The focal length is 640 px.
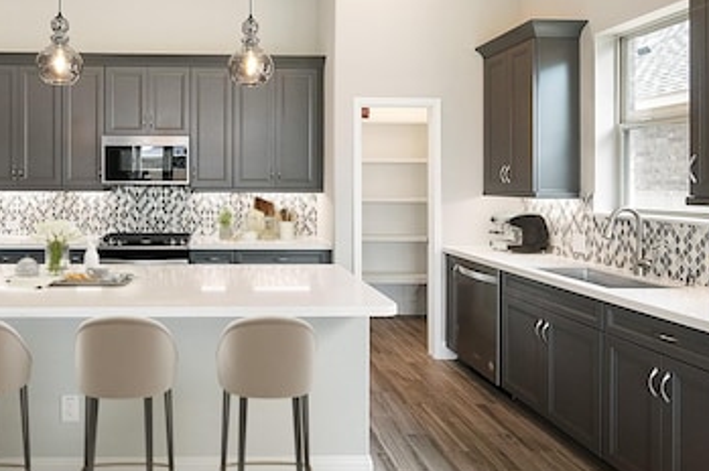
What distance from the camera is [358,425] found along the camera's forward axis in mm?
3329

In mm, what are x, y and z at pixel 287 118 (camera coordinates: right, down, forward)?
(-630, -1080, 5797)

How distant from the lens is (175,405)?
10.2ft

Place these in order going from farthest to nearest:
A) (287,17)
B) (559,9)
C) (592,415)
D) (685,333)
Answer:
(287,17) → (559,9) → (592,415) → (685,333)

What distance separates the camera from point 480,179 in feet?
18.8

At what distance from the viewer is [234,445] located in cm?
318

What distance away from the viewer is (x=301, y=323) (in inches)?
102

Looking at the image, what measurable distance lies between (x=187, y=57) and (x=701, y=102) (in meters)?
3.98

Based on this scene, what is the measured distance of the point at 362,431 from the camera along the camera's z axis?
3333 mm

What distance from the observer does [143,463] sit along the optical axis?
9.91ft

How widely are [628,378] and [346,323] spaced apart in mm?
1360

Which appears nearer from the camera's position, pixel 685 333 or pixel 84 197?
pixel 685 333

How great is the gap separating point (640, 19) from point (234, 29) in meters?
3.50

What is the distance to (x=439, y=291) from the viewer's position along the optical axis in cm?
573

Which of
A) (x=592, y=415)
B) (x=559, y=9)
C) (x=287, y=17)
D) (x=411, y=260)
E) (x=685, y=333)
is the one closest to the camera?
(x=685, y=333)

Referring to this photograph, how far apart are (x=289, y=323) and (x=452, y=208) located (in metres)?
3.36

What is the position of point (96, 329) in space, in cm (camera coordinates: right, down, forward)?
(-101, 37, 243)

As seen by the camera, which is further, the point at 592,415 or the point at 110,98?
the point at 110,98

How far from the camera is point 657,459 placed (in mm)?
3249

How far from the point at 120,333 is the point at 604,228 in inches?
136

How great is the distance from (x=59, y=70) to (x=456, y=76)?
140 inches

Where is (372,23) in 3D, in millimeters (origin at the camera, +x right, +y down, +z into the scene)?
(144, -1838, 5467)

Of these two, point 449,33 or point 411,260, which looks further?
point 411,260
